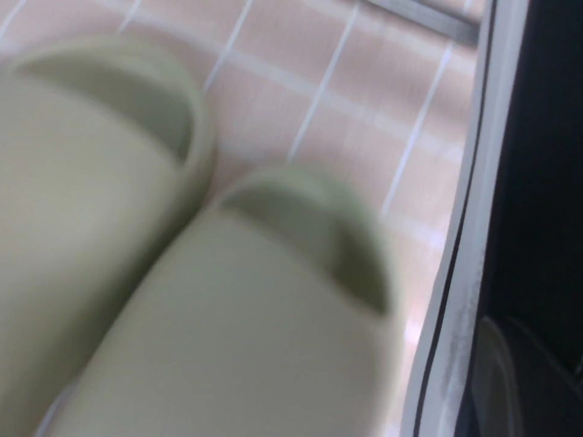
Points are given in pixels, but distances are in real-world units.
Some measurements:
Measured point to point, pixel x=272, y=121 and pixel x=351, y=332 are 11.2 cm apart.
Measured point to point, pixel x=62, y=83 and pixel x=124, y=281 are 9.5 cm apart.
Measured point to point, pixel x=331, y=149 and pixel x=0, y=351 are 15.9 cm apart.
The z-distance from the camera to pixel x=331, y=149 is 26.1 cm.
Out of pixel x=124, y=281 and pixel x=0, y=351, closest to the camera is pixel x=0, y=351.
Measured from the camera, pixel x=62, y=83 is 23.7 cm away.
